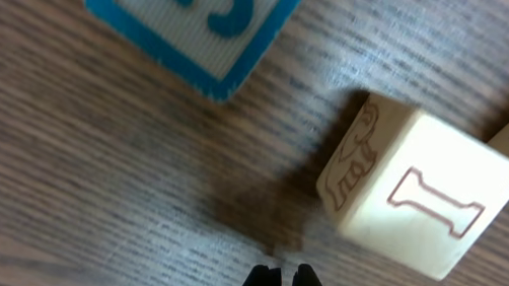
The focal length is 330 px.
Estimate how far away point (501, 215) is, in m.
0.102
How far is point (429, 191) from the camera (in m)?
0.067
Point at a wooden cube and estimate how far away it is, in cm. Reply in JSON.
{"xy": [418, 186], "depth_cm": 6.6}
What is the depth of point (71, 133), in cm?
9.2
